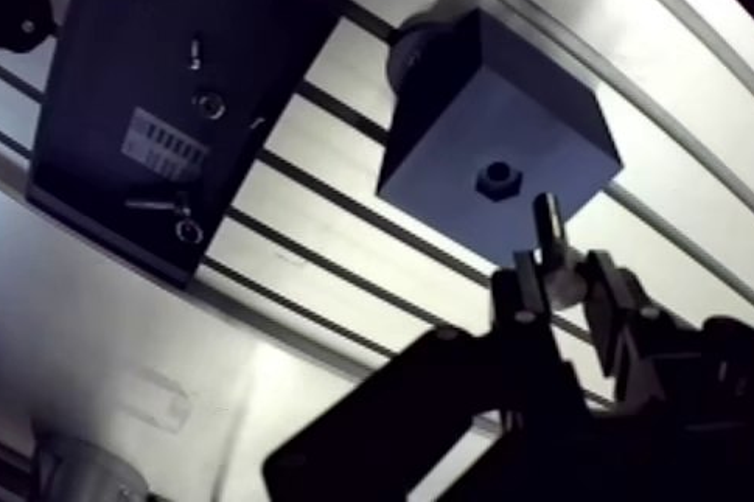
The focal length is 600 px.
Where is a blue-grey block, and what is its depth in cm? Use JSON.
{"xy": [493, 111], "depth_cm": 22.5}
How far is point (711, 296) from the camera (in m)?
0.383
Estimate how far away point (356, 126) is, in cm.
31.2
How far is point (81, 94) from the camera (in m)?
0.287
